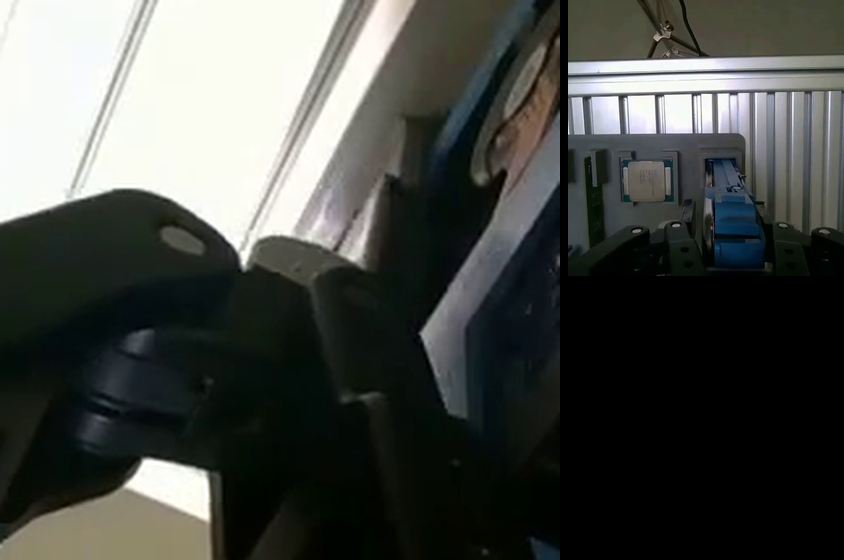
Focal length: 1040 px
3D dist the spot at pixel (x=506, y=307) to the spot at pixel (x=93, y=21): 13.8 centimeters
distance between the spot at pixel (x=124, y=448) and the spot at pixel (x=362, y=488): 2.6 centimeters
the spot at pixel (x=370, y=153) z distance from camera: 23.3 centimeters
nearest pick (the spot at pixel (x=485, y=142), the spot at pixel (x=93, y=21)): the spot at pixel (x=485, y=142)
